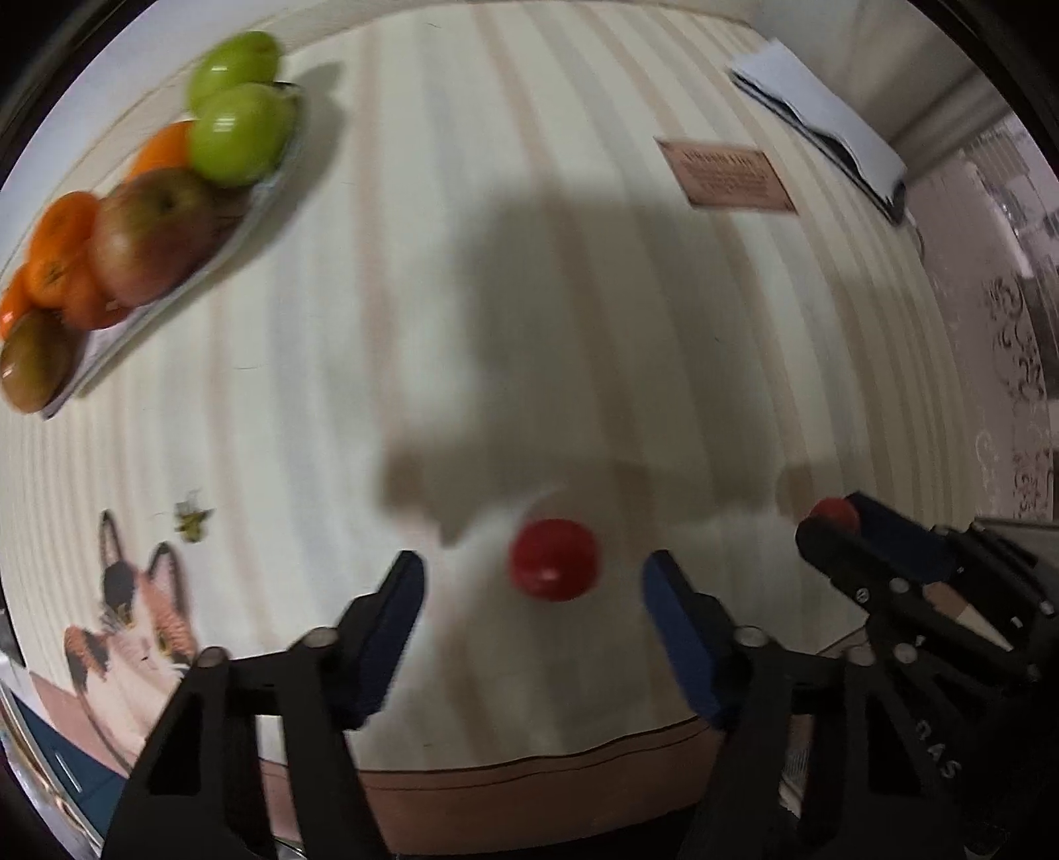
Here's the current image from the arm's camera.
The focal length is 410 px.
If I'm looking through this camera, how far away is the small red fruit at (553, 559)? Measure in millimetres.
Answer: Approx. 136 mm
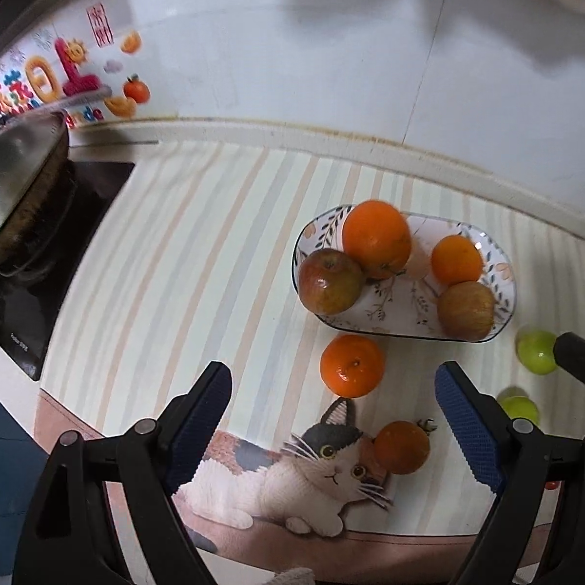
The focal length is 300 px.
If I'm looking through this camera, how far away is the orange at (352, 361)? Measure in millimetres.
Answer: Approx. 269 mm
